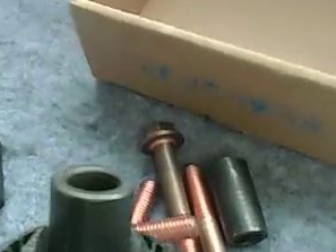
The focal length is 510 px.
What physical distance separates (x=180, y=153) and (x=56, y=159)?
0.198ft

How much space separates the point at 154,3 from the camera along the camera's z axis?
294 millimetres

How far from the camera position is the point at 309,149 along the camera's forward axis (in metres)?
0.227

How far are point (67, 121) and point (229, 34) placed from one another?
0.097m

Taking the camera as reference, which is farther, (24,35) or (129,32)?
(24,35)

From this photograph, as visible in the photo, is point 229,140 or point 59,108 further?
point 59,108

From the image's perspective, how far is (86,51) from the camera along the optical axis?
250mm

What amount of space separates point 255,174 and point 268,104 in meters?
0.036

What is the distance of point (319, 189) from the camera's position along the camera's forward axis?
226mm

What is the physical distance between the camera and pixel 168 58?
22.2 cm

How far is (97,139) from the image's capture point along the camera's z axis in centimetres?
25.1

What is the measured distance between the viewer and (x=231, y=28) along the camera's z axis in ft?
0.912

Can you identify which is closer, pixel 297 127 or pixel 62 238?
pixel 62 238

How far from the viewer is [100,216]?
0.338 feet

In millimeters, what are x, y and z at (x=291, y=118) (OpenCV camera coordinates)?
(50, -3, 213)

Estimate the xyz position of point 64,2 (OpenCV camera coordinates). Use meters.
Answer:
(-0.063, -0.075, 0.307)

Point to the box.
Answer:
(249, 95)

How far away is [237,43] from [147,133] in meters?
0.074

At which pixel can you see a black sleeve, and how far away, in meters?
(85, 219), 0.103 meters
